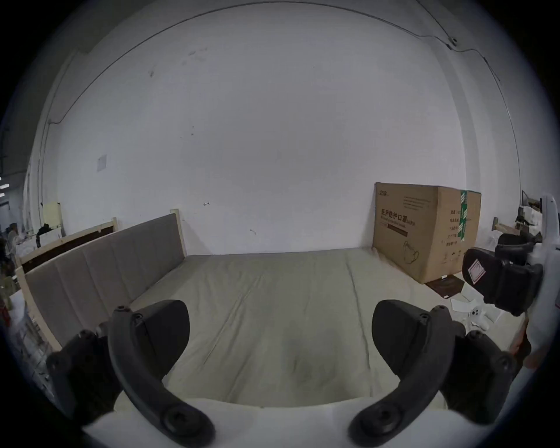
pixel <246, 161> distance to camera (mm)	1064
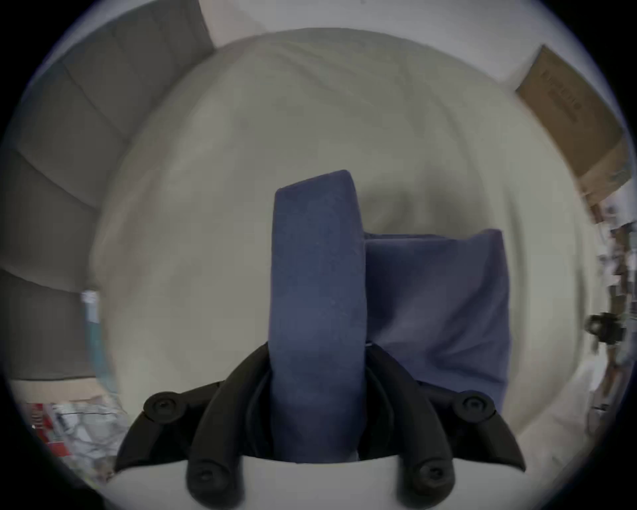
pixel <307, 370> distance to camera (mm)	67
